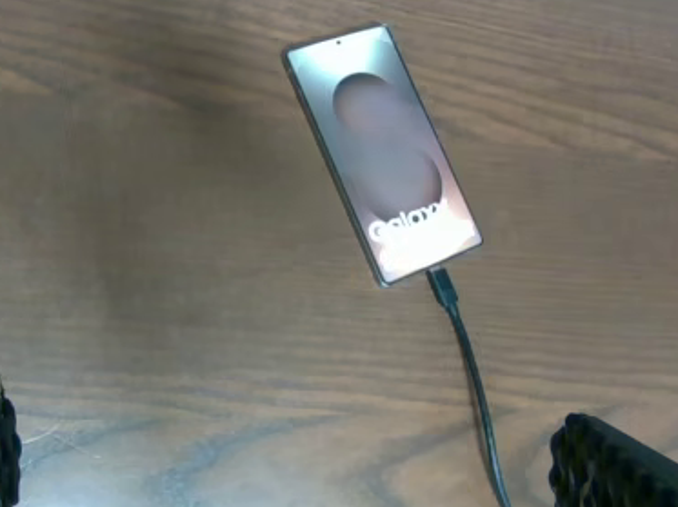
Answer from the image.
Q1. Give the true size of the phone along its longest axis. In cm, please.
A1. 16.1

